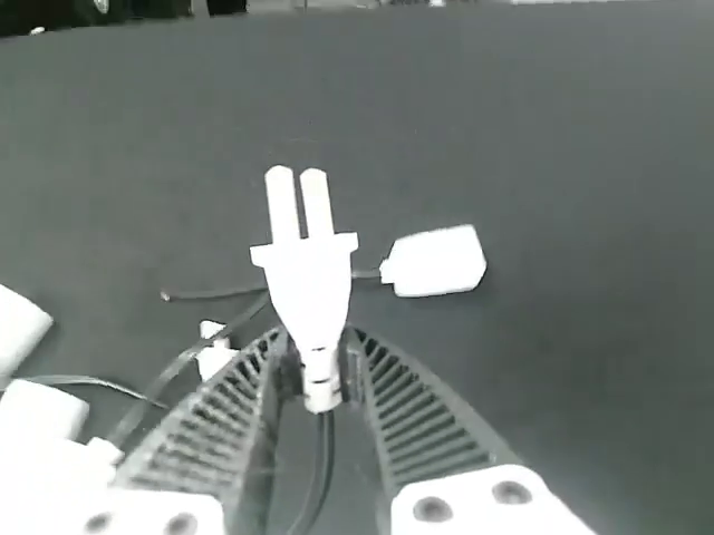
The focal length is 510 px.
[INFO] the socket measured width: 0.037 meters
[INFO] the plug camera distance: 0.110 meters
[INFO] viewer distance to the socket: 0.285 meters
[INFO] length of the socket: 0.060 meters
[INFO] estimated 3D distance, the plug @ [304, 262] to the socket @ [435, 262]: 0.184 meters
